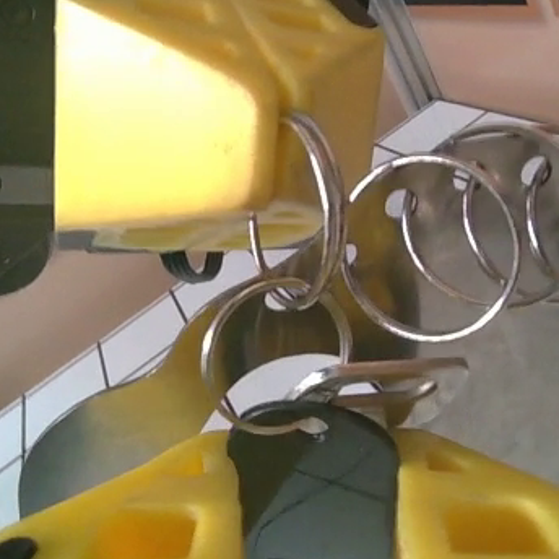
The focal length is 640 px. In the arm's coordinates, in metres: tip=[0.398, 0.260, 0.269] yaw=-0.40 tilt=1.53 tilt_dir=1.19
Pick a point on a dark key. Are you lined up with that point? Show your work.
Dark key: at (322, 504)
Where the gripper would land if lowered straight down: (319, 471)
Error right in the picture ≈ 0.000 m
Error up in the picture ≈ -0.006 m
Picture right, in the arm's axes = (cos(yaw), sin(yaw)) = (cos(-0.40), sin(-0.40)) = (0.921, -0.389)
Picture up, in the arm's axes = (-sin(yaw), cos(yaw)) = (0.389, 0.921)
Move = error right × picture right + error up × picture up = 0.000 × (0.921, -0.389) + (-0.006) × (0.389, 0.921) = (-0.002, -0.006) m
Goal = tip + move = (0.398, 0.260) + (-0.002, -0.006) = (0.396, 0.254) m
Distance to move = √((-0.002)² + (-0.006)²) = 0.006 m
Lined up (within 0.02 m)? 0.006 < 0.02, so yes
